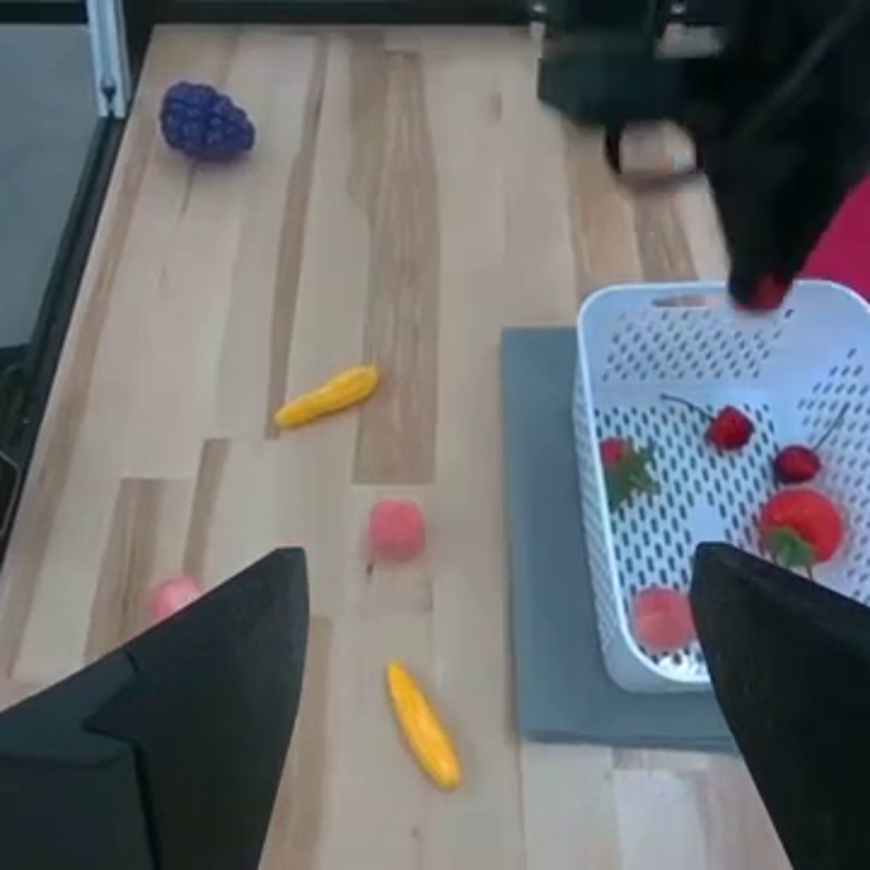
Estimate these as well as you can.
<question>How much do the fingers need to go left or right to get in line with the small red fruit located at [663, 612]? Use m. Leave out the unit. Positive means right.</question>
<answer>0.102</answer>
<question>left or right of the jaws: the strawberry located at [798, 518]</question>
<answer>right</answer>
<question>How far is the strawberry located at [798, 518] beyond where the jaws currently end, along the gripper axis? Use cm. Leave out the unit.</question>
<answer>25.6</answer>
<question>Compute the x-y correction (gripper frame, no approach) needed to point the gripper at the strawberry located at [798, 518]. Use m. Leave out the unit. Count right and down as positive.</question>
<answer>(0.174, 0.118)</answer>
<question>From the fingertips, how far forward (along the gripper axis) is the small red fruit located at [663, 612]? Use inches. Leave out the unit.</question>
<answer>8.9</answer>
